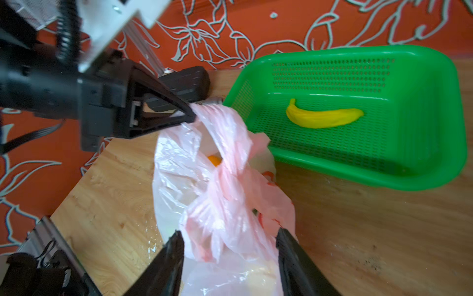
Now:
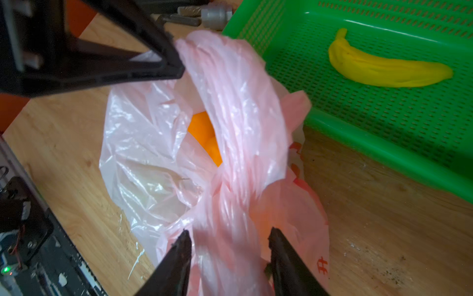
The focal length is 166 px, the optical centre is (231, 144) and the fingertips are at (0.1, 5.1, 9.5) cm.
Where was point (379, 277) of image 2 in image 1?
[361, 268]
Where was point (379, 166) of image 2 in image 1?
[339, 180]
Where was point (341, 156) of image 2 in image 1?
[311, 179]
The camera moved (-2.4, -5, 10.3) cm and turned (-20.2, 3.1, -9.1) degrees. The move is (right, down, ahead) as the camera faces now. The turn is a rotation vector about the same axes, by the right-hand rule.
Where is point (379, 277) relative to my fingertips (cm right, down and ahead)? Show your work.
In image 1: (361, 268)
Lens distortion: small
Corrected for the turn = (361, 268) rotated by (20.2, -3.1, 9.1) degrees = (314, 205)
Disparity in y = 205 - 277 = -72 px
Pixels from centre = 205 - 144 = 61 px
Depth = (focal length * move down - pixels from centre * move ahead) / disparity = (166 * (-5) - 61 * 10.3) / (-72) = (-830 - 628.3) / (-72) = -1458.3 / (-72) = 20.3 cm
Right of the camera ~ 18.1 cm
Down from the camera ~ 15.2 cm
Offset = (right, down, depth) - fingertips = (18.1, 15.2, 20.3) - (0.1, 5.1, 9.5) = (18.0, 10.1, 10.8) cm
If I closed now, would that point be between the fingertips? no
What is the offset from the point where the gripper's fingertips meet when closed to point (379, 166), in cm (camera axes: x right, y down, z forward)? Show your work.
In image 1: (339, 180)
Lens distortion: small
Corrected for the turn = (339, 180) rotated by (20.2, -3.1, 9.1) degrees = (322, 136)
Disparity in x = 322 - 379 = -57 px
Pixels from centre = 322 - 231 = 91 px
Depth = (focal length * move right - pixels from centre * move ahead) / disparity = (166 * (-2.4) - 91 * 10.3) / (-57) = (-398.4 - 937.3) / (-57) = -1335.7 / (-57) = 23.4 cm
Right of the camera ~ 20.9 cm
Down from the camera ~ 2.9 cm
Offset = (right, down, depth) - fingertips = (20.9, 2.9, 23.4) - (0.1, 5.1, 9.5) = (20.8, -2.2, 13.9) cm
If I closed now, would that point be between the fingertips? no
